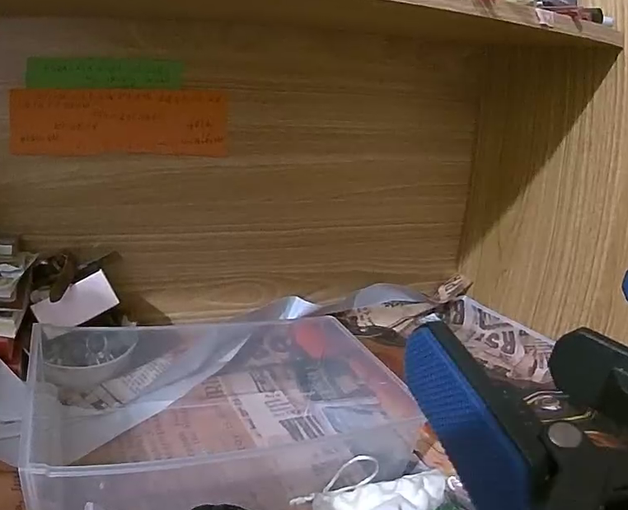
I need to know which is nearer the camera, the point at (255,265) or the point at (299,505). The point at (299,505).
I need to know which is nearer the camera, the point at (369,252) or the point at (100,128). The point at (100,128).
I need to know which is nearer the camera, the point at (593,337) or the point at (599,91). The point at (593,337).
